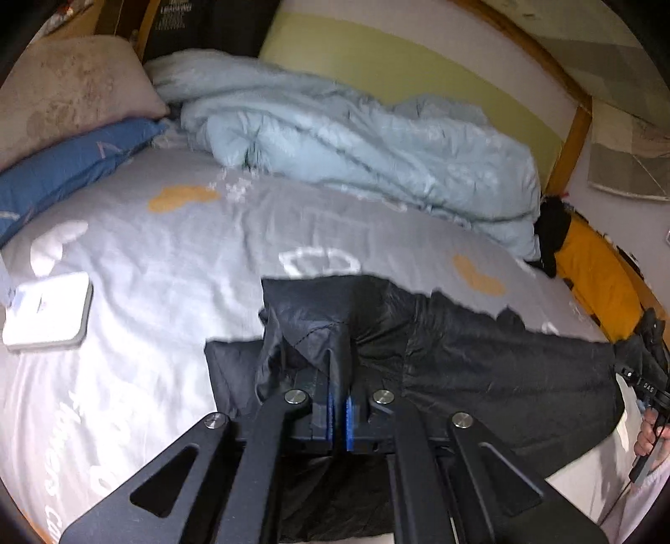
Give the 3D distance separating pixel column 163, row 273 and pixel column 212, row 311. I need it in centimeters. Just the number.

8.3

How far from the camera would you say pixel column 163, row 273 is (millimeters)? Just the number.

246

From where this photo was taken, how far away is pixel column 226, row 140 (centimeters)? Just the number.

47.9

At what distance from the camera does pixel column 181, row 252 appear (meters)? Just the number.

0.280

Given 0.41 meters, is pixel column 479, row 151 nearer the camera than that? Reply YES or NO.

NO

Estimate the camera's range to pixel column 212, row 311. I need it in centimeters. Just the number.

23.3

